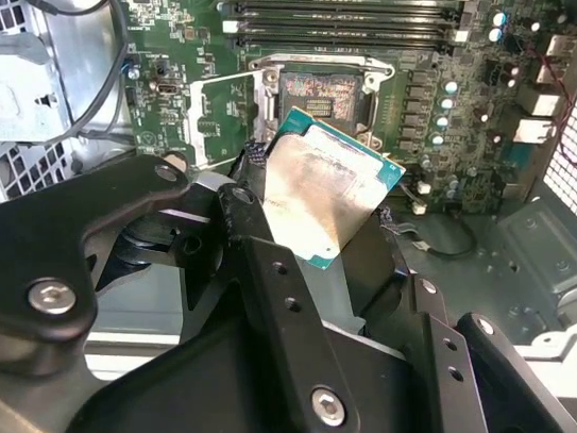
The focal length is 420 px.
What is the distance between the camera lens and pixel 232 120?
32.1 cm

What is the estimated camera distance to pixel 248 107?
31.6 centimetres

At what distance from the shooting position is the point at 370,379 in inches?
3.12

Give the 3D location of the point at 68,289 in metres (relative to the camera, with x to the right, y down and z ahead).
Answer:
(-0.033, 0.011, 0.063)

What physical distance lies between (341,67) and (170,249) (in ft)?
0.760

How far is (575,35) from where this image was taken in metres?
0.269

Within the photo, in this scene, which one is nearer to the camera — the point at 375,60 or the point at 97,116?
the point at 375,60

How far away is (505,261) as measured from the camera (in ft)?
0.984

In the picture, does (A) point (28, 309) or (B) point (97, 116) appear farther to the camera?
(B) point (97, 116)

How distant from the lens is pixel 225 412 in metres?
0.061

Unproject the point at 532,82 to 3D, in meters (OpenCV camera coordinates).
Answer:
(0.168, -0.092, 0.290)

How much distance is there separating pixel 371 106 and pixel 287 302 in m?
0.258

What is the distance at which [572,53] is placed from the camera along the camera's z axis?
0.901 ft

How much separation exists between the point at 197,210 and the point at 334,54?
220 millimetres

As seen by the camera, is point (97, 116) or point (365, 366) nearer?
point (365, 366)

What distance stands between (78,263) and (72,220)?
0.037 ft

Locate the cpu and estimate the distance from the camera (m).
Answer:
(335, 183), 0.136 m

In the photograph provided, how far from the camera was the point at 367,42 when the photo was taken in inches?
11.30
